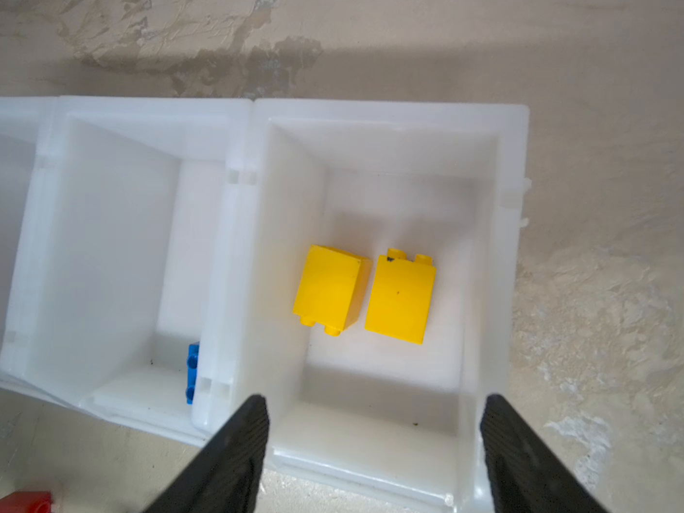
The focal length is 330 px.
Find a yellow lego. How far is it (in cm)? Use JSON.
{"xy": [333, 282], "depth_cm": 18.3}
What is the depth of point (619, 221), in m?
0.186
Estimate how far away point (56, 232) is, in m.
0.177
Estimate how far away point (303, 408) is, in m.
0.207
